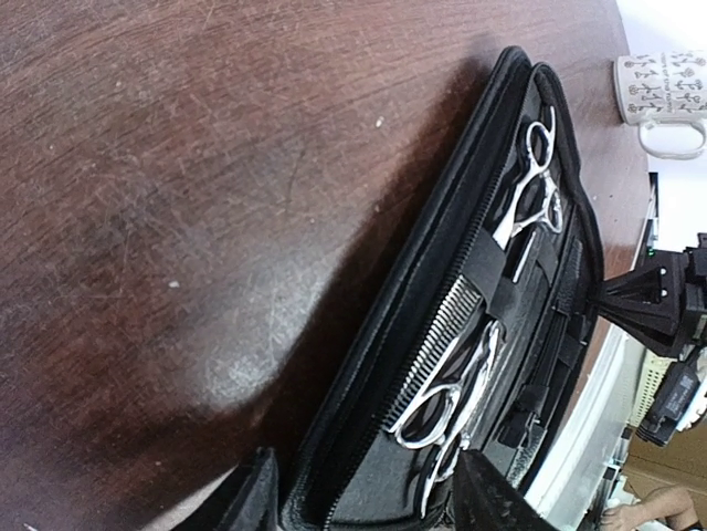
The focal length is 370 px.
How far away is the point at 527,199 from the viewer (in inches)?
6.10

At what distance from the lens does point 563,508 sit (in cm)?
40.2

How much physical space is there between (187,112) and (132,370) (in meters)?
0.063

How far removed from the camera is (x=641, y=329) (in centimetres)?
23.2

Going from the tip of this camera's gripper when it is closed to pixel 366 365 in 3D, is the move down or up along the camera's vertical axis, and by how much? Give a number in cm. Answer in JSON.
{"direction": "up", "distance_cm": 2.6}

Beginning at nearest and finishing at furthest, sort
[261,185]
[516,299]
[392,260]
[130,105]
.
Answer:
[130,105] < [261,185] < [392,260] < [516,299]

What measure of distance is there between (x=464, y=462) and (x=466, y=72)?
146 mm

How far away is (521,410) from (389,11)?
210mm

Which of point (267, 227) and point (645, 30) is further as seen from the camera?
point (645, 30)

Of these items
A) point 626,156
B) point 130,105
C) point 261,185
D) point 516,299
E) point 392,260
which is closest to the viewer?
point 130,105

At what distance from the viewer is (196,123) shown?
7.8 centimetres

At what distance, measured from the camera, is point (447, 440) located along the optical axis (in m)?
0.133

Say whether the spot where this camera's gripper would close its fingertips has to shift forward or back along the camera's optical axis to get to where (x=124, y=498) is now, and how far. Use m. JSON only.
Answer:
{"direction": "back", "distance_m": 0.019}

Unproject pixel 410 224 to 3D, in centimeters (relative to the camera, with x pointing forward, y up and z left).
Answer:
(12.8, 1.8, -1.7)

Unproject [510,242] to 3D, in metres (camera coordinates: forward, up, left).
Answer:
(0.155, 0.015, -0.065)

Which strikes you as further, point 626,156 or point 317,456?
point 626,156

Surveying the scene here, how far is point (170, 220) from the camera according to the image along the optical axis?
0.078 metres

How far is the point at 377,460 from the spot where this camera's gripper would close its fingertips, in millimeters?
21

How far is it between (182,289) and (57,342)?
34 millimetres

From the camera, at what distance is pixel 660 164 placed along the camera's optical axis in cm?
51.8

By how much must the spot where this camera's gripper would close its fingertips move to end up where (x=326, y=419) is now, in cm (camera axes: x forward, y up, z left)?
(1.1, 1.1, 1.2)

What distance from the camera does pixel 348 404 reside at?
0.107 meters

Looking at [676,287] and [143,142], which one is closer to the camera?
[143,142]

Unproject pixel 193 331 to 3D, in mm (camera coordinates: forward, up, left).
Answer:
(85, -13, 42)

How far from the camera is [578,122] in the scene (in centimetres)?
22.9

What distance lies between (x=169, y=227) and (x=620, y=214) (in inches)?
16.68
